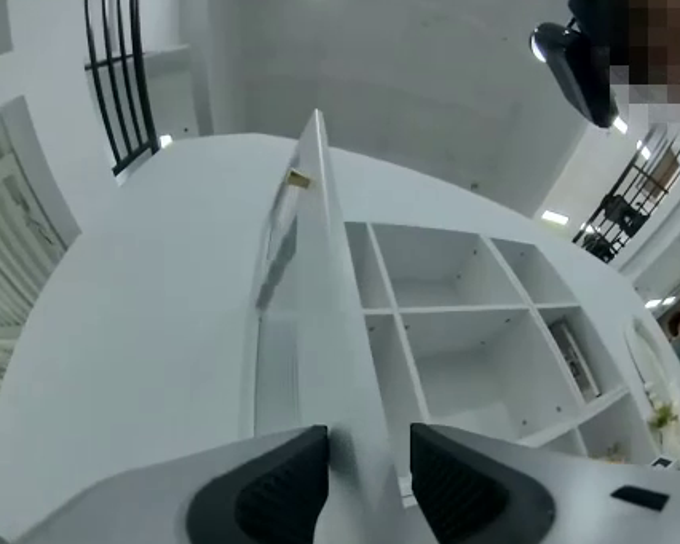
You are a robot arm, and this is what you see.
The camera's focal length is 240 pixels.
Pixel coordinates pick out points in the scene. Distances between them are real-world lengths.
[request] So how far is the spot at (208, 316) from the spot at (508, 134)?
[reply] Around 5.88 m.
[request] So how far is the spot at (185, 273) from the spot at (538, 110)?
[reply] Around 6.11 m.
[request] So how far is the spot at (390, 208) from the spot at (543, 179)?
[reply] Around 5.34 m.
[request] Which object lies further away from the lens, the spot at (548, 437) or the spot at (543, 179)?
[reply] The spot at (543, 179) sits farther back.
[request] What is the depth value of the spot at (390, 208)?
[reply] I'd estimate 1.30 m.
[request] Range to the spot at (508, 134)?
[reply] The spot at (508, 134) sits about 4.02 m away.
[request] In this picture, how far from the camera is the spot at (208, 316)?
[reply] Roughly 0.72 m.
[request] I want to know how far the spot at (538, 110) is from the camera.
[reply] It's roughly 3.48 m from the lens.
